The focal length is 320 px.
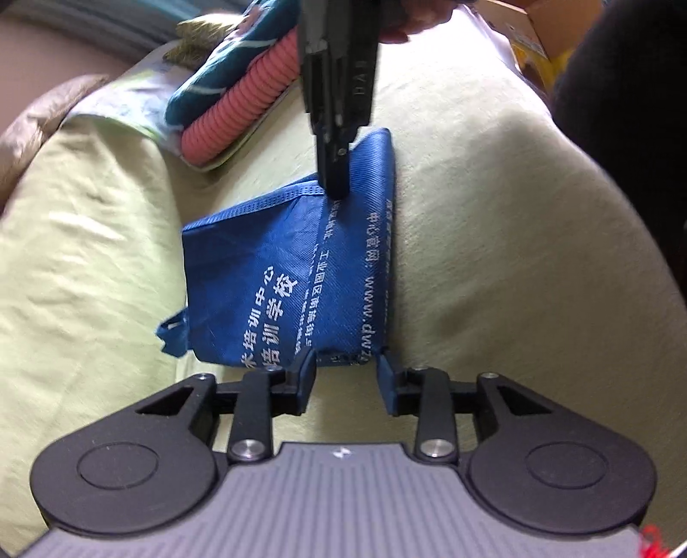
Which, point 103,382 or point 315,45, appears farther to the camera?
point 103,382

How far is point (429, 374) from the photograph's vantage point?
0.102 metres

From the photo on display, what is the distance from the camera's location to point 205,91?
652 mm

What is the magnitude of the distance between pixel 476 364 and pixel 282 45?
70.5 cm

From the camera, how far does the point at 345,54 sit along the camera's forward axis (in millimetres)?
130

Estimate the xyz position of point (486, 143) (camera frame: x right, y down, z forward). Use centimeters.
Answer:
(9.2, -9.3, 18.1)

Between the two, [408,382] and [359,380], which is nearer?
[408,382]

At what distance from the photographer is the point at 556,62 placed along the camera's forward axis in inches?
17.15

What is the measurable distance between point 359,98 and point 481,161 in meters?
0.085

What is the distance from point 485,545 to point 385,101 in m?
0.328

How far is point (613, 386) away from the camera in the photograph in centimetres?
10.0

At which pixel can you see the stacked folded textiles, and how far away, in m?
(240, 107), 0.648 m

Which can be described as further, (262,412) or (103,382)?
(103,382)

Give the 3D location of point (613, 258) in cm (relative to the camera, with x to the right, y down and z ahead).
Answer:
(13.0, -1.3, 11.5)

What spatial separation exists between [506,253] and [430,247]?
4.8cm

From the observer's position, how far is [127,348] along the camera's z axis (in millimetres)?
410

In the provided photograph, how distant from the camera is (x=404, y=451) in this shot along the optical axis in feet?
0.206

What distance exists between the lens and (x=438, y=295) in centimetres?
17.6
